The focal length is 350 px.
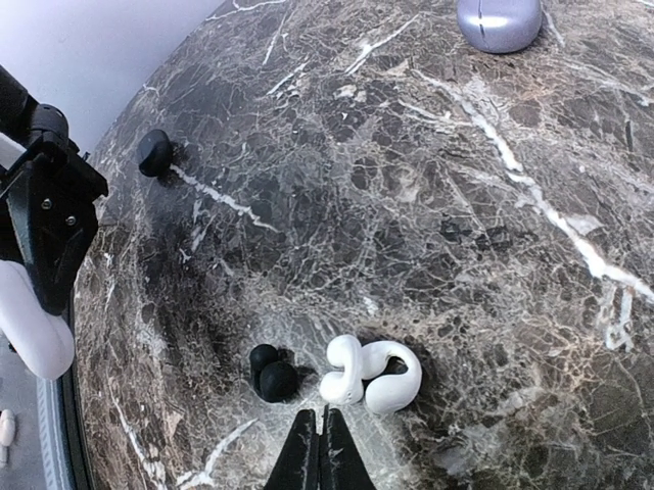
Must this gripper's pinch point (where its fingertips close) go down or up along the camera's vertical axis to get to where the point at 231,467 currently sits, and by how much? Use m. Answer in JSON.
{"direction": "down", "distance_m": 0.054}

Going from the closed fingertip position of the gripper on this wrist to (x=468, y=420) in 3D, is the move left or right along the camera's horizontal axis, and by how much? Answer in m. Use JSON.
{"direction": "right", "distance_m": 0.051}

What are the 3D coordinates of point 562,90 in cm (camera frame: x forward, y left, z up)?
(12.5, -11.4, 7.3)

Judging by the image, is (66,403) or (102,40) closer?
(66,403)

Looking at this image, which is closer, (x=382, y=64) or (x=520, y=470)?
(x=520, y=470)

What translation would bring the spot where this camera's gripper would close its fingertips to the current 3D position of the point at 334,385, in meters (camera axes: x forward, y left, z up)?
(0.022, -0.006, 0.003)

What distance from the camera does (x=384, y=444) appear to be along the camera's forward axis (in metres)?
0.112

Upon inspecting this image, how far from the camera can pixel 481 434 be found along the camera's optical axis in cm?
9.6

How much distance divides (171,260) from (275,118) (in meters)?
0.124

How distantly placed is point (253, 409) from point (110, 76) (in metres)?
0.649

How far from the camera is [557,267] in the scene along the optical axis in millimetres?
104

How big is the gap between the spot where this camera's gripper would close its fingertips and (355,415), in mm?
35

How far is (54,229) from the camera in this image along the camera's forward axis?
16.0cm

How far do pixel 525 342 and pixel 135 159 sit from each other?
41.7 cm

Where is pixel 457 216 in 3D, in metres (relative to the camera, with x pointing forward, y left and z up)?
(0.134, -0.056, 0.012)

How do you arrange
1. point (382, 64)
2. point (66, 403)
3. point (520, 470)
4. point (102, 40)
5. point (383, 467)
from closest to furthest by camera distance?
point (520, 470)
point (383, 467)
point (382, 64)
point (66, 403)
point (102, 40)

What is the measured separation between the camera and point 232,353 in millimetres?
168

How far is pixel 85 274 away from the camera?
32.9 cm

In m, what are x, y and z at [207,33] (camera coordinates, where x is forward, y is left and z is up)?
(0.452, 0.168, 0.327)

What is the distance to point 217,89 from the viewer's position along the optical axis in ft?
1.045

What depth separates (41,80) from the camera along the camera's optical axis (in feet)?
1.514

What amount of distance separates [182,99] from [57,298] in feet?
0.972

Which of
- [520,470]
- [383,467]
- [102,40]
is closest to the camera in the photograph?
[520,470]

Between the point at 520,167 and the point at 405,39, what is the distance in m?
0.128

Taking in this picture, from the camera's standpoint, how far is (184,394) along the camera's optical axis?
0.175 meters

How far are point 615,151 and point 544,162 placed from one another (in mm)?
33

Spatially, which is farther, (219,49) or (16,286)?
(219,49)
